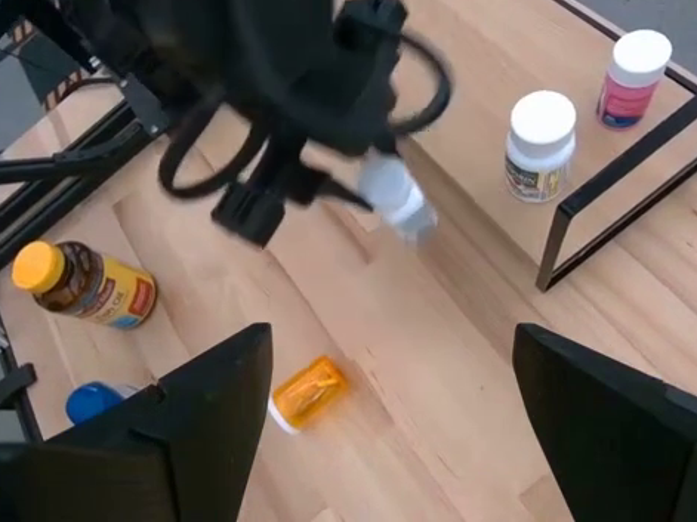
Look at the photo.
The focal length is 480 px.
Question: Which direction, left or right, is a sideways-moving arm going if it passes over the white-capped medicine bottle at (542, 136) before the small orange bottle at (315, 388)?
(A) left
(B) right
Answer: A

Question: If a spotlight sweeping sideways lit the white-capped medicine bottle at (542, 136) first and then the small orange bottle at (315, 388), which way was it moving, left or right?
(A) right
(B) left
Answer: B

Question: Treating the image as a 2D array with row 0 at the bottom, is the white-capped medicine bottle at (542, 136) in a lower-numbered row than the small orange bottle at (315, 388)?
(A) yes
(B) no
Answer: B

